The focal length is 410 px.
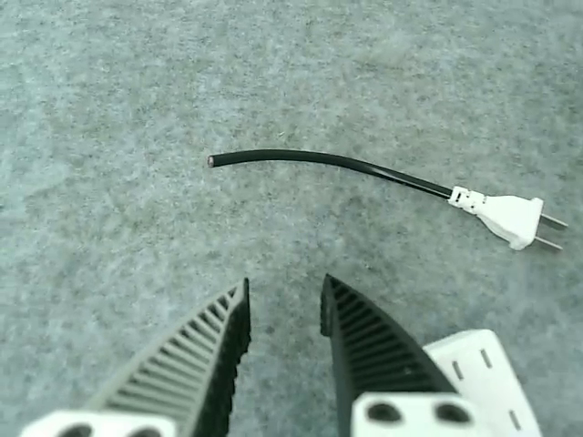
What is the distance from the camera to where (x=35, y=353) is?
0.162 m

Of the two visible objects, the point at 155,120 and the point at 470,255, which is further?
the point at 155,120

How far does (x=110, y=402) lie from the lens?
0.259ft

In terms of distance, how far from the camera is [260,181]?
202mm

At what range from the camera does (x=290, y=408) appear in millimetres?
159

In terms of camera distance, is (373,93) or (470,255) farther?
(373,93)

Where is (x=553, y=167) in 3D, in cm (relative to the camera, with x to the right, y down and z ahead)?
(13.7, -2.6, 21.5)

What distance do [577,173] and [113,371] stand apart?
24.0 centimetres

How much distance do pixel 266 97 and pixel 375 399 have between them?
0.590ft

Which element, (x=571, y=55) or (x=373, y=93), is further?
(x=571, y=55)

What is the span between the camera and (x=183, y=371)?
8.8 cm

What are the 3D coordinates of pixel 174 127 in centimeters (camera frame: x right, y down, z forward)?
(-5.9, -4.6, 21.3)

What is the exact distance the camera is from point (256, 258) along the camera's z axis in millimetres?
185

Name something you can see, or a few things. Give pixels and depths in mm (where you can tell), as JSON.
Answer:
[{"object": "outlet block", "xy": [483, 373]}, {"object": "white two-prong plug", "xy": [510, 219], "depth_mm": 187}]

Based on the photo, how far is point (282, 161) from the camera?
0.207 m

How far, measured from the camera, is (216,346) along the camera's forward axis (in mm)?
96

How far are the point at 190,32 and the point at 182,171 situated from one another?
0.313 feet

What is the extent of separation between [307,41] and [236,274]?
5.85 inches
